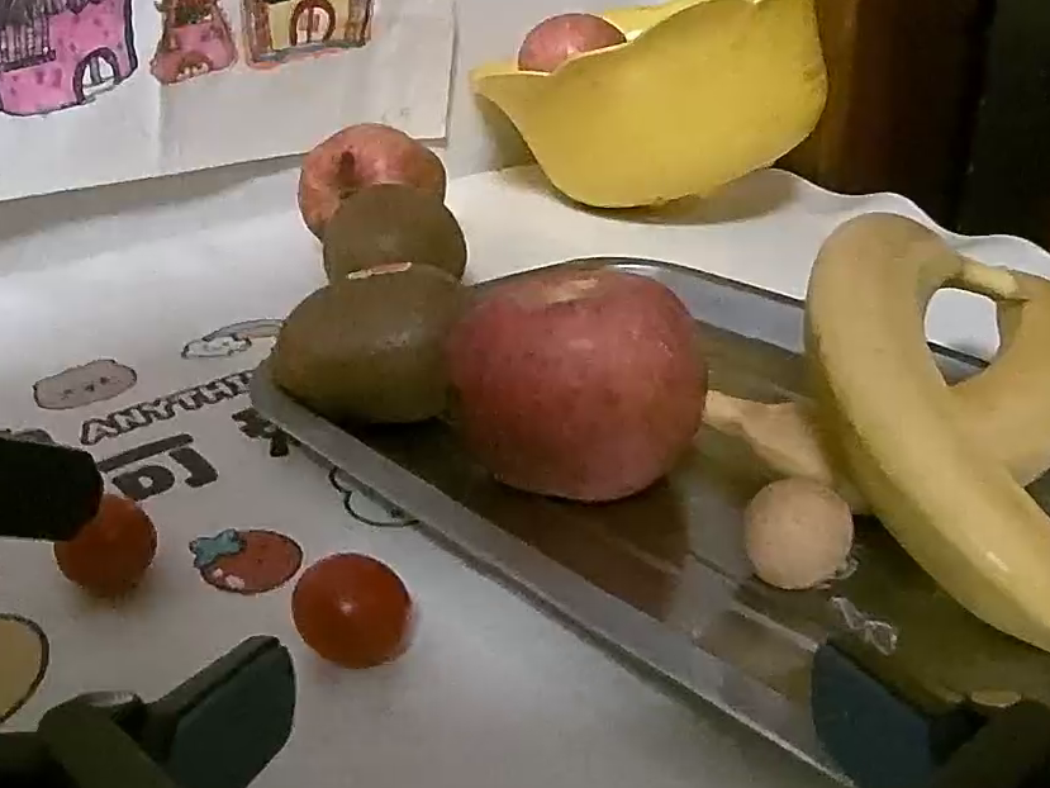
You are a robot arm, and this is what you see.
> Would the claim 'the banana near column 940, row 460 sits to the left of the red apple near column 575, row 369 from the camera's view' be accurate?
No
> Is it untrue that the banana is not left of the red apple?
No
> Would shoving the yellow bowl near column 716, row 84 rightward bring it closer to the middle of the picture?
No
